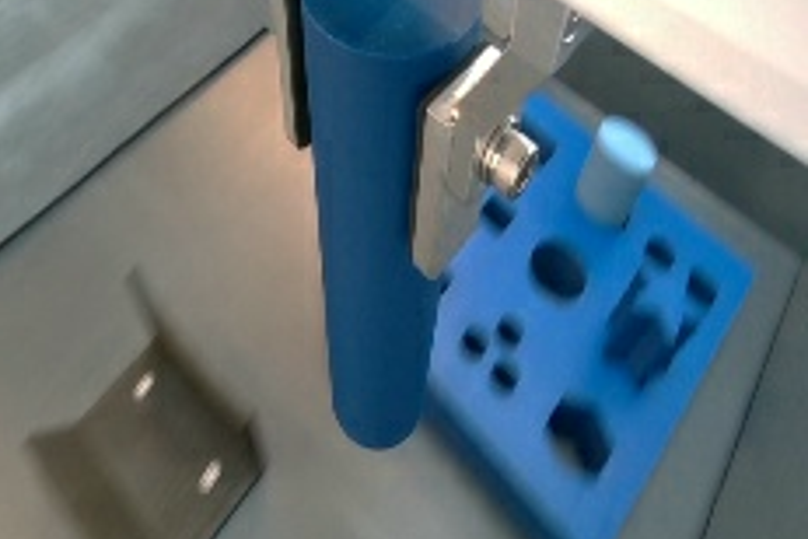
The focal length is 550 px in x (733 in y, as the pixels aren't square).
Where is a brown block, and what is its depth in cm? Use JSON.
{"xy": [152, 470], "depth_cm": 38.5}
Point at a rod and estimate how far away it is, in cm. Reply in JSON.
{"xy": [369, 201], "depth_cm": 13.4}
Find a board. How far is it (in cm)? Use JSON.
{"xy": [638, 425], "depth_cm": 36.0}
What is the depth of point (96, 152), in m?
0.50
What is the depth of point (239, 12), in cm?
57.3
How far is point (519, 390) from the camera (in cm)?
36.8
